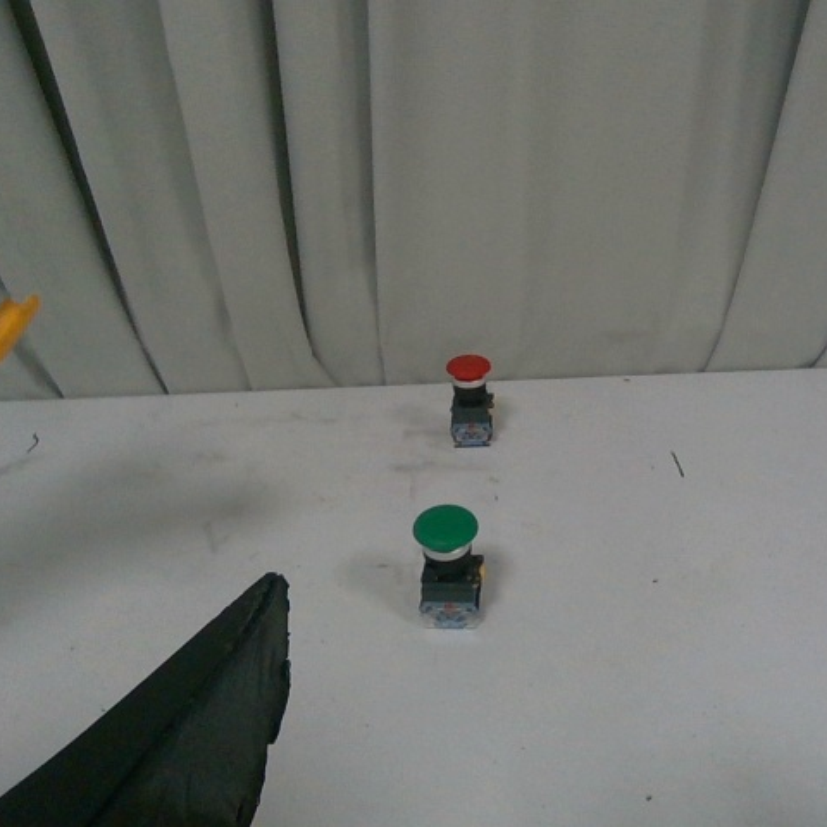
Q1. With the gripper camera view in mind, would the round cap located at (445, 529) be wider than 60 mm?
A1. No

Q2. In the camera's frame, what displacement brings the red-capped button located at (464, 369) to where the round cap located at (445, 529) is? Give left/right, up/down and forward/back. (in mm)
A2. Left: 5 mm, then down: 107 mm, then back: 180 mm

